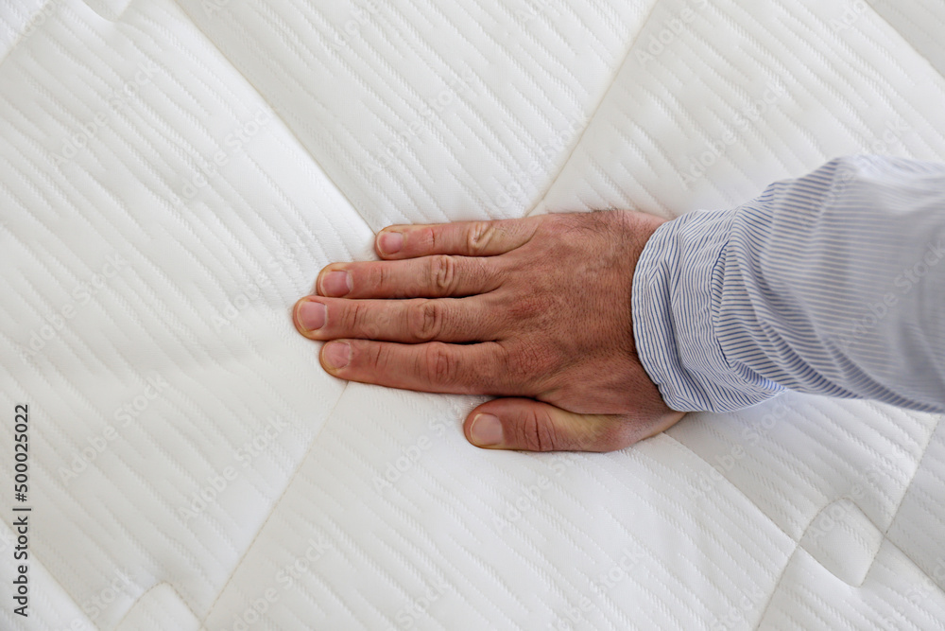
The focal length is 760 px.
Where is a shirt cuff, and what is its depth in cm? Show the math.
Location: (690, 316)
Endpoints: (673, 219), (705, 409)
Apparent span = sqrt((705 - 673)^2 + (409 - 219)^2) = 193 px
True span ≈ 9.5 cm
Distance = focal length * true span / apparent span = 760 * 9.5 / 193 = 37.4 cm
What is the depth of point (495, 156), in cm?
41.3
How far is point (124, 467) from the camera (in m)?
0.351
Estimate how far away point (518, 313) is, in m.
0.399
